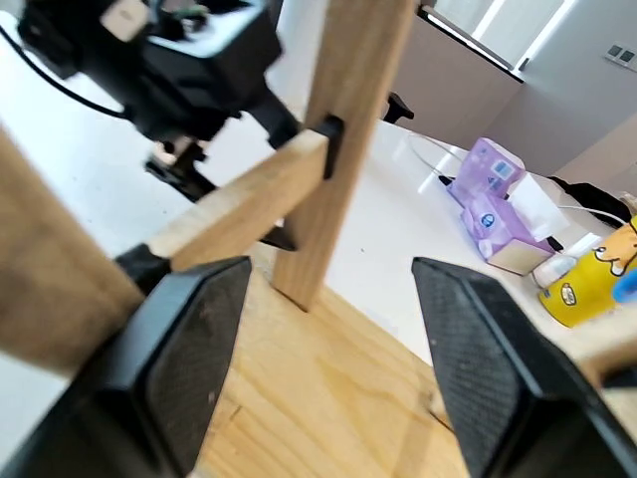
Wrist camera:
(1) Less than 40 centimeters between the lens and the board at [328, 398]?
(A) Yes
(B) No
Solution: (A)
(2) Roughly how far is pixel [197, 152] from the board at [328, 398] in the actual scene?
(A) 2.1 centimeters
(B) 8.9 centimeters
(C) 4.4 centimeters
(D) 18.1 centimeters
Solution: (D)
(3) which is nearer, pixel [197, 152] or pixel [430, 417]
(A) pixel [430, 417]
(B) pixel [197, 152]
Solution: (B)
(4) Kindly provide the distance between pixel [430, 417] and pixel [174, 277].
(A) 13.1 centimeters
(B) 24.2 centimeters
Solution: (B)
(5) Measure pixel [283, 26] to pixel [358, 391], straight line.
(A) 49.6 centimeters
(B) 23.3 centimeters
Solution: (A)
(6) What's nearer the camera in this picture, pixel [403, 388] or pixel [283, 26]?
(A) pixel [403, 388]
(B) pixel [283, 26]
Solution: (A)
(7) Which sits further from the lens, pixel [174, 277] or pixel [622, 282]?
(A) pixel [174, 277]
(B) pixel [622, 282]
Solution: (B)
